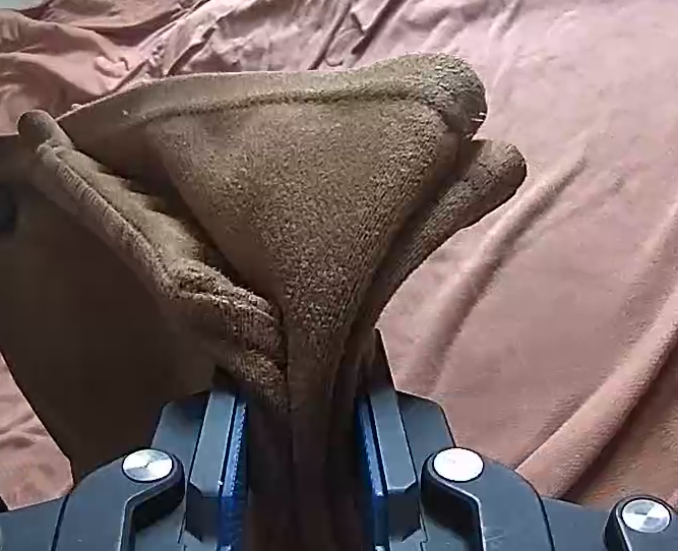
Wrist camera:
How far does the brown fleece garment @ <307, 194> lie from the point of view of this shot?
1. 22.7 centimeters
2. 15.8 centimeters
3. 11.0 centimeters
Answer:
3.
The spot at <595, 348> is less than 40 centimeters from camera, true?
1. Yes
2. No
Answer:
1.
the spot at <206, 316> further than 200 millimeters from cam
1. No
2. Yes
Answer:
1.
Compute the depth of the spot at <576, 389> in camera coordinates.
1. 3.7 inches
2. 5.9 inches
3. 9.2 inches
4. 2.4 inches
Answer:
3.
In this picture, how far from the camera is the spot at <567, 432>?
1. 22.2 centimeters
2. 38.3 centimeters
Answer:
1.
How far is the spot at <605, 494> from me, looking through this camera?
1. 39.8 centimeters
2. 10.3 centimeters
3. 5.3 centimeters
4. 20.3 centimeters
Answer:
4.
